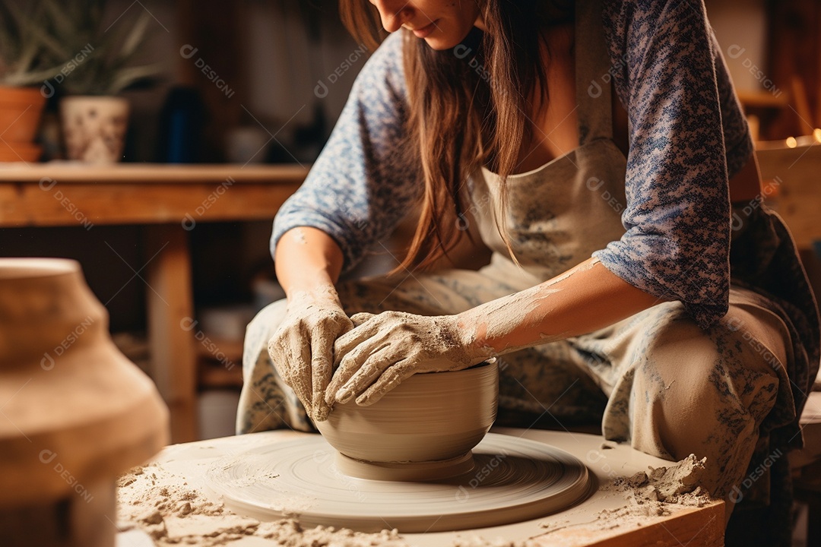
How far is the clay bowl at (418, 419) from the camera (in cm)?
115.1
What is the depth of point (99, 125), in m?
2.549
